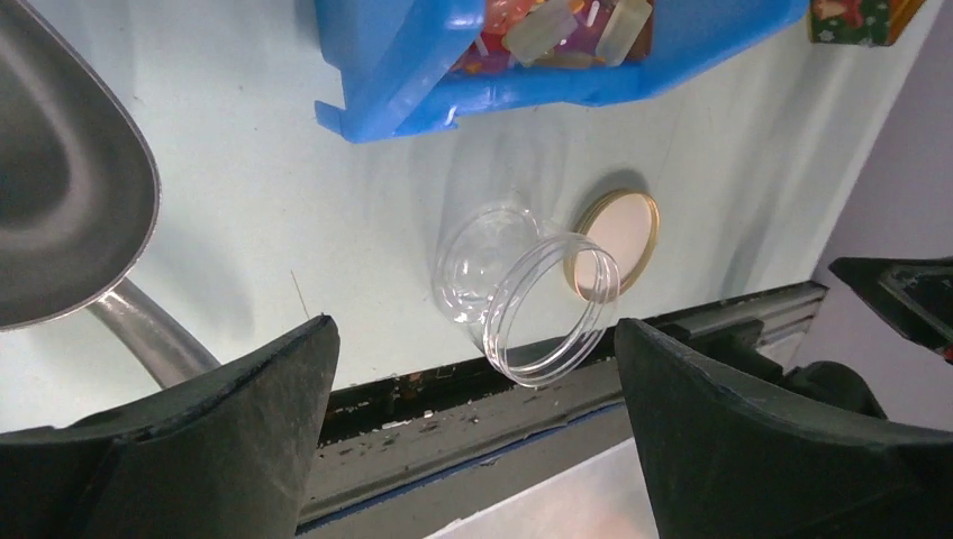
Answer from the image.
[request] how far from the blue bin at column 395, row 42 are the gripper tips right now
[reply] Roughly 3.2 inches
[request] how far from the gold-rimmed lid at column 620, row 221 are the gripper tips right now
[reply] Roughly 8.8 inches
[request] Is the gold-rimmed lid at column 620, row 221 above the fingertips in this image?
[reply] Yes
